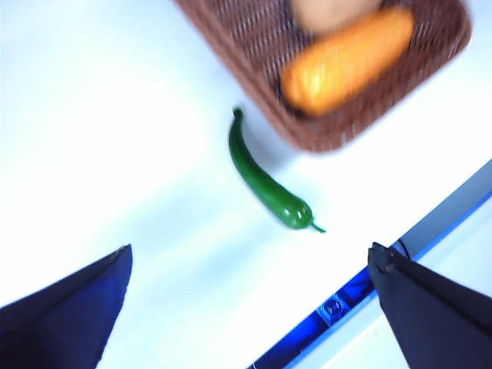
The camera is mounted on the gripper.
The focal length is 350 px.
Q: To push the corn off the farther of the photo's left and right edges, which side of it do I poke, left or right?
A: Right.
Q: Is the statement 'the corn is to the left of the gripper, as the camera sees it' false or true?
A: False.
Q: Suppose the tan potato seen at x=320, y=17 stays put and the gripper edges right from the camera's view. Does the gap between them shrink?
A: Yes.
